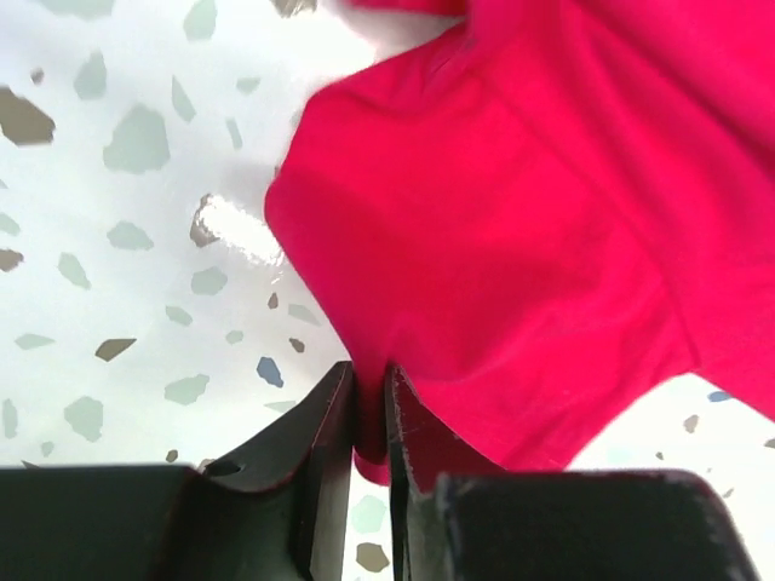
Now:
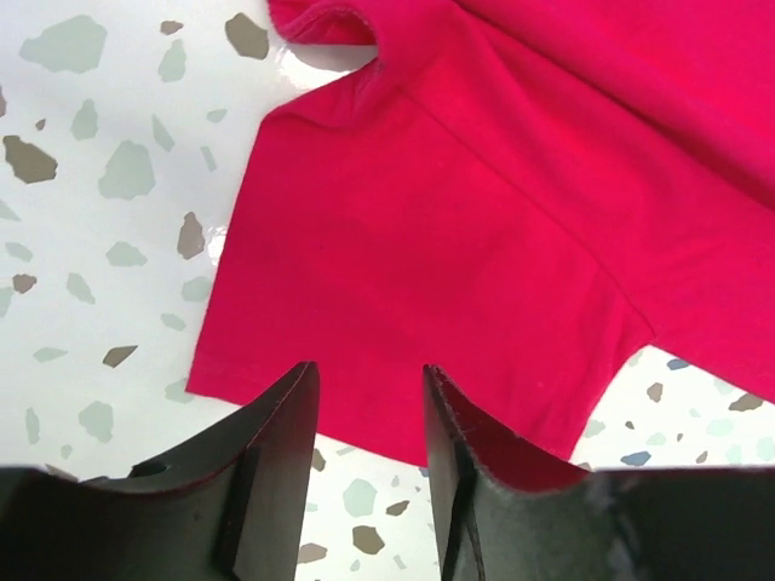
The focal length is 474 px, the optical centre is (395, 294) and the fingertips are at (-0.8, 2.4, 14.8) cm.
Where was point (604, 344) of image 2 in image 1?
[644, 363]
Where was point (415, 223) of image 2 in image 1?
[472, 223]
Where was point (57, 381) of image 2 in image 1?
[41, 372]
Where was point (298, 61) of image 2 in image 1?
[347, 27]
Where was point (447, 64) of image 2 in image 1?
[529, 47]
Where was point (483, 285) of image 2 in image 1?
[532, 293]
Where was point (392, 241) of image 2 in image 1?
[442, 242]
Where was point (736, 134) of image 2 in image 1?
out of view
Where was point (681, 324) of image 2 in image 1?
[730, 355]
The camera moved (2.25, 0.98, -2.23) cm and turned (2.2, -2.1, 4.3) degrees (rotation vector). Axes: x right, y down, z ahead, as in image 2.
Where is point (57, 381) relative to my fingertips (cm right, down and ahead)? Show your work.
Same point in image 1: (41, 372)
Lens distortion: small
With the camera's turn undone = (41, 372) rotated by (-2.2, 2.1, -4.3) degrees = (72, 414)
Disparity in y = 414 − 381 = 33 px
Pixels from centre = 414 − 294 = 120 px
Depth = (focal length × move down − pixels from centre × move ahead) / disparity = (474 × 0.98 − 120 × (-2.23)) / 33 = (464.52 − (-267.6)) / 33 = 732.12 / 33 = 22.2 cm
Right of the camera ≈ -16.1 cm
Down from the camera ≈ 4.2 cm
From the fingertips = (right, down, depth) − fingertips = (-16.1, 4.2, 22.2) − (-0.8, 2.4, 14.8) = (-15.3, 1.8, 7.4) cm
Between the fingers? no
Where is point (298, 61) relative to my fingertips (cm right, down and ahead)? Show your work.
Same point in image 1: (347, 27)
Lens distortion: small
With the camera's turn undone = (347, 27) rotated by (-2.2, 2.1, -4.3) degrees = (347, 55)
Disparity in x = 347 − 298 = 49 px
Pixels from centre = 347 − 395 = -48 px
Depth = (focal length × move right − pixels from centre × move ahead) / disparity = (474 × 2.25 − (-48) × (-2.23)) / 49 = (1066.5 − 107.04) / 49 = 959.46 / 49 = 19.6 cm
Right of the camera = (x − centre x) × depth / focal length = (298 − 395) × 19.6 / 474 = -4.0 cm
Down from the camera = (y − centre y) × depth / focal length = (61 − 294) × 19.6 / 474 = -9.6 cm
From the fingertips = (right, down, depth) − fingertips = (-4.0, -9.6, 19.6) − (-0.8, 2.4, 14.8) = (-3.2, -12.0, 4.8) cm
Between the fingers? no
